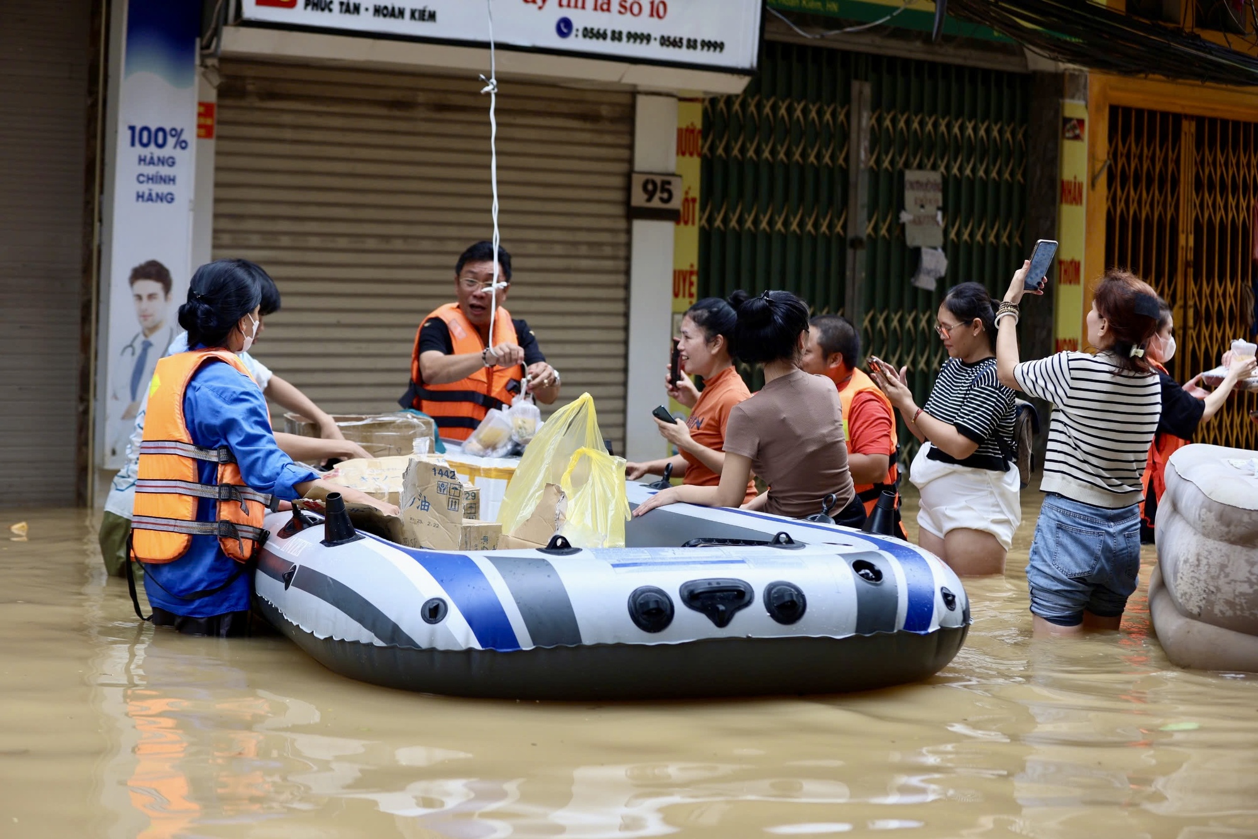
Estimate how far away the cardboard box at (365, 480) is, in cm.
486.7
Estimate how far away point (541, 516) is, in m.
4.488
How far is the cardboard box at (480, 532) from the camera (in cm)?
439.1
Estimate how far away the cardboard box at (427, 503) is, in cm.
440.6
